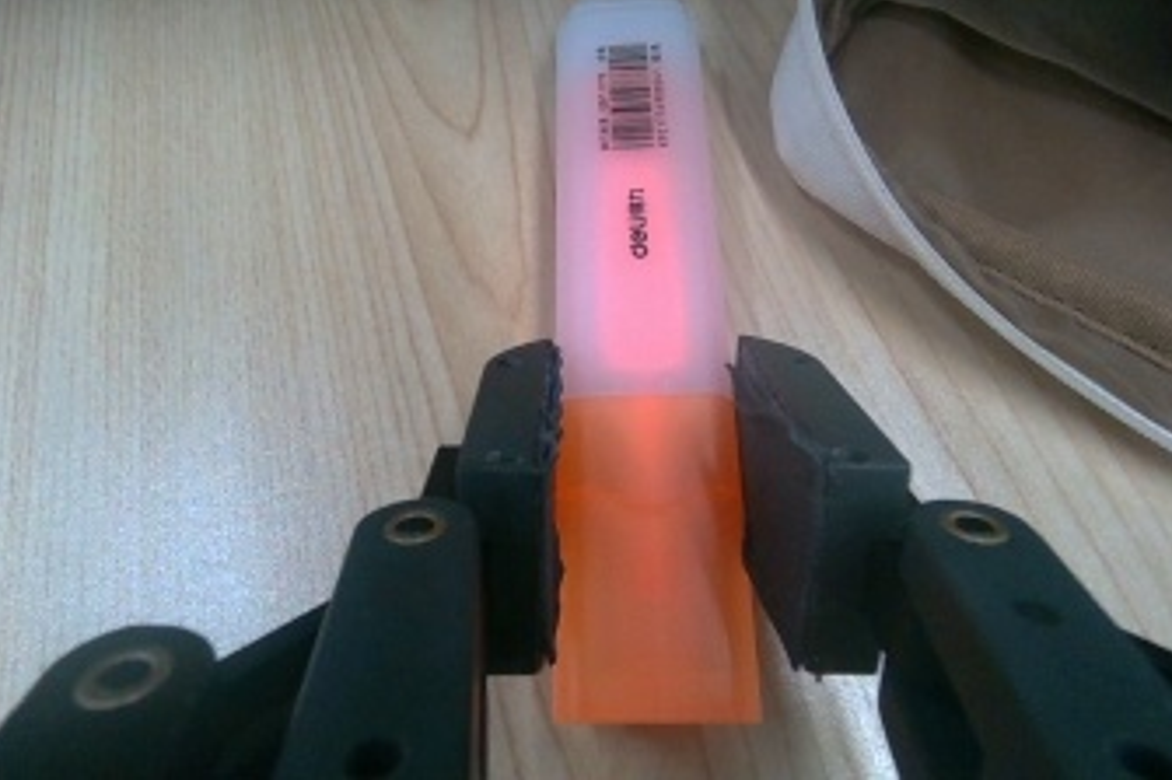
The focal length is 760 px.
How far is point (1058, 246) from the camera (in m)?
0.116
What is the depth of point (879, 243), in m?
0.127
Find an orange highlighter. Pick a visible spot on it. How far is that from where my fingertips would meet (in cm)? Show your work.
Where the fingertips would meet: pixel (639, 403), depth ≈ 11.2 cm
Orange highlighter: pixel (655, 645), depth ≈ 7.5 cm
Ahead = object depth − fingertip depth = 7.5 − 11.2 = -3.7 cm
Right of the fingertips ≈ -0.1 cm
Down from the fingertips ≈ 2.2 cm
Total distance = √(ahead² + right² + down²) = √((-3.7)² + (-0.1)² + 2.2²) = 4.3 cm
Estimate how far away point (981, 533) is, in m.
0.065
